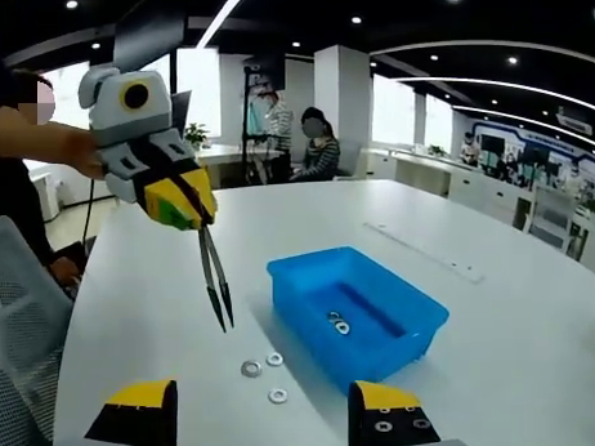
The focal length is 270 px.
the point at x=296, y=411 camera distance	0.171 m
line length the point at x=389, y=248 to the point at x=219, y=103	4.438 m
the point at x=419, y=268 depth	0.413 m
the point at x=317, y=215 depth (from camera)	0.638 m
